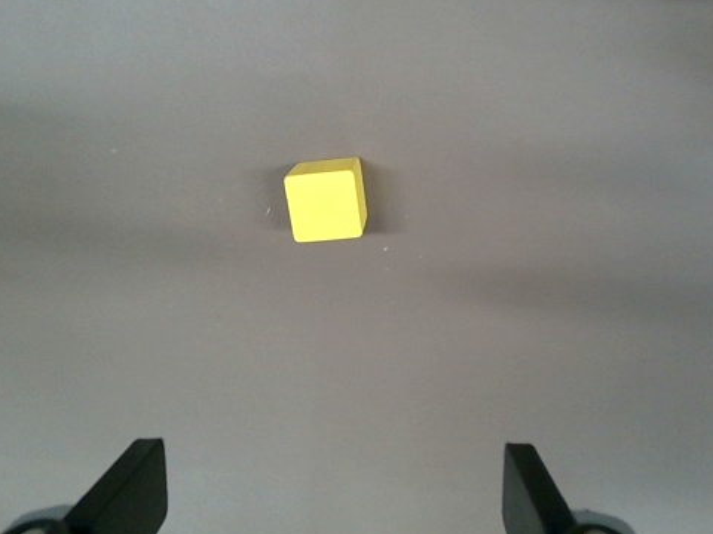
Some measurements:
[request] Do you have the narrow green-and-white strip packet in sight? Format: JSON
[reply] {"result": false}
[request] Do you have the block in sight? Format: JSON
[reply] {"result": true}
